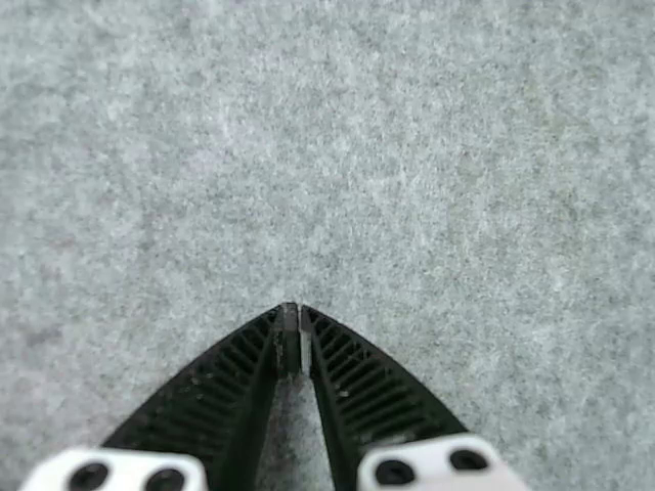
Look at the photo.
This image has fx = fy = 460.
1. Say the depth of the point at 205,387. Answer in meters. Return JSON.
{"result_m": 0.107}
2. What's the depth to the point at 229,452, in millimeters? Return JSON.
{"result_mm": 90}
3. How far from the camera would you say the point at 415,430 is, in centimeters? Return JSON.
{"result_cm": 9.3}
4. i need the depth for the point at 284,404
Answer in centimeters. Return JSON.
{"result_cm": 14.5}
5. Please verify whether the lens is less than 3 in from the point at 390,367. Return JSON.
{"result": false}
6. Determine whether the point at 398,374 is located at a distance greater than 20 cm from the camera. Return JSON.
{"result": false}
